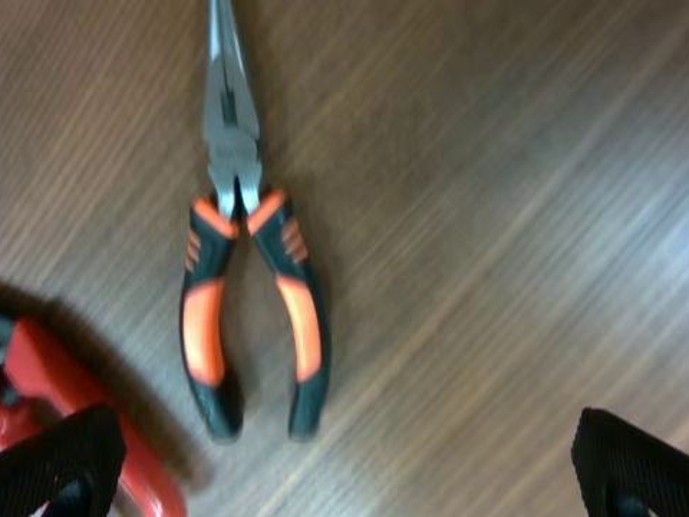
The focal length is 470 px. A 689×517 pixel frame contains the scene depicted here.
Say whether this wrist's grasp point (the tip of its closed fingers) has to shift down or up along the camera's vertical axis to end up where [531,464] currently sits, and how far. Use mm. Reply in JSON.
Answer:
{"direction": "down", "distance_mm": 49}

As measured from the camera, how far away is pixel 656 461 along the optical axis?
71mm

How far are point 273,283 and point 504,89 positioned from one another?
4.26 inches

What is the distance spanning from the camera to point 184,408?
0.610 ft

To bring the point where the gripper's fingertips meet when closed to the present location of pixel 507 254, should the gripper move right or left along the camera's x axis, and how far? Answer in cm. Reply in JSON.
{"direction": "right", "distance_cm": 6.0}

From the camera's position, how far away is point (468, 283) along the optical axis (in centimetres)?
17.4

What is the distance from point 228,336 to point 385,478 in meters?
0.086

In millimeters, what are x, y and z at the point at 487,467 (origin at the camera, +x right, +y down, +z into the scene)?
(58, 85, 189)

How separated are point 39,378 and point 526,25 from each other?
0.697ft

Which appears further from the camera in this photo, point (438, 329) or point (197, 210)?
point (438, 329)

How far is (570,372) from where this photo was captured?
18.0 centimetres

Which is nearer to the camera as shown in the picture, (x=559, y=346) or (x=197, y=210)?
(x=197, y=210)

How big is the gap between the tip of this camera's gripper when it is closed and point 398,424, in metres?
0.098

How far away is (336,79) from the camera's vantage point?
0.162m

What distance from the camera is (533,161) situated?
0.166m

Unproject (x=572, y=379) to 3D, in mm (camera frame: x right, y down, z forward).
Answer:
(89, 47, 181)

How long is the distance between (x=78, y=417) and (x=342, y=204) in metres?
0.110

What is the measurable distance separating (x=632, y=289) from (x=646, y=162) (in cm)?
4.7

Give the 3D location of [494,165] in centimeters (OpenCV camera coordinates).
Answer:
(5.4, -3.3, 16.6)

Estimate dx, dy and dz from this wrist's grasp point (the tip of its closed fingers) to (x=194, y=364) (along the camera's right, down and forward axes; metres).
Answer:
(-0.054, 0.003, 0.071)

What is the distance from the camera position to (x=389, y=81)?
161 millimetres

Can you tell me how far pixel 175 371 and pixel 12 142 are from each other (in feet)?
0.338

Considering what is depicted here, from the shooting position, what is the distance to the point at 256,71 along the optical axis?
0.530 feet

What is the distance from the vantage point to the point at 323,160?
16.7cm
